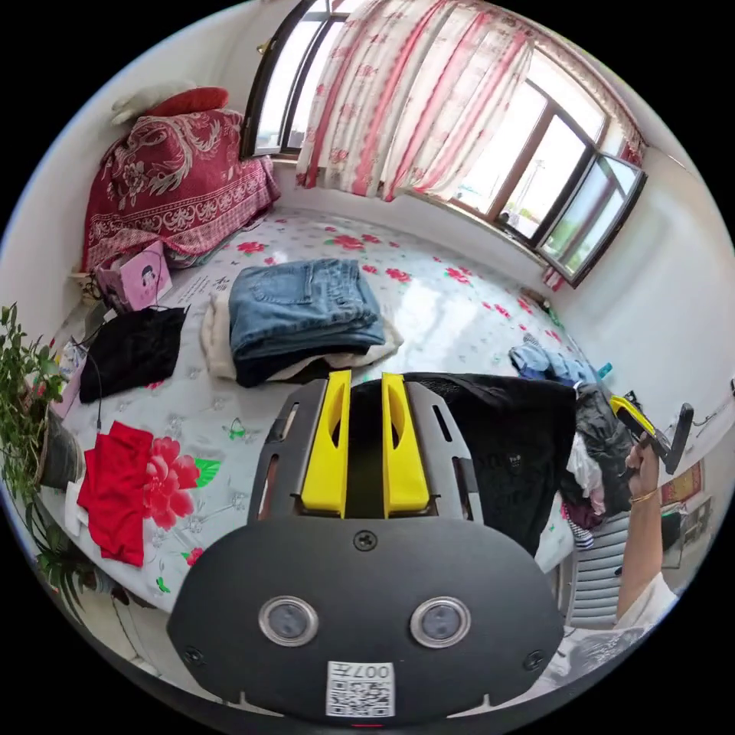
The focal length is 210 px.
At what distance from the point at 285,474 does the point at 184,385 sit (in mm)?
599

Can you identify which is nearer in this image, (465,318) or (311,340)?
(311,340)

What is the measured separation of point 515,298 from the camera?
1573 mm

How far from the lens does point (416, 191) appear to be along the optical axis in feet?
4.028

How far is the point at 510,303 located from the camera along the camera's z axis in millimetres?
1442

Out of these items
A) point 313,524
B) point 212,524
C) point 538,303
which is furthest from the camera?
point 538,303

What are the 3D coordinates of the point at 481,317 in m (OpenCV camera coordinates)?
(0.632, -0.324, 1.109)

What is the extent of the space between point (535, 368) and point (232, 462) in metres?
1.247

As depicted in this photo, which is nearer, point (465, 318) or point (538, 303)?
point (465, 318)

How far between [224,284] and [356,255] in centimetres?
71.5

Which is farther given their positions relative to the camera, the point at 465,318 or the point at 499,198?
the point at 499,198

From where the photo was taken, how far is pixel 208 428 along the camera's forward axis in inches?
16.28

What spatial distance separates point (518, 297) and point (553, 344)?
0.574m

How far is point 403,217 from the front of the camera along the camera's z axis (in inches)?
55.53

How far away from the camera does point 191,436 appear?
387 mm

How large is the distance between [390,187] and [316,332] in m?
1.414

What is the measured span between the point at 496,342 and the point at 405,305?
52.3cm

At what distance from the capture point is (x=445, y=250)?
1.569 m

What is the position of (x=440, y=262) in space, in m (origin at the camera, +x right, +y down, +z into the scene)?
(0.515, -0.815, 1.412)

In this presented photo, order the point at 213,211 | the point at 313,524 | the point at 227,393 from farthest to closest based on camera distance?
the point at 213,211, the point at 227,393, the point at 313,524

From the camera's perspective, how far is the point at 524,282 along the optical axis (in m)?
1.751

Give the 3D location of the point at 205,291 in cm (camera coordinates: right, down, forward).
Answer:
(-64.1, -32.1, 65.4)

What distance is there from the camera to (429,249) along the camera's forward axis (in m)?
1.505
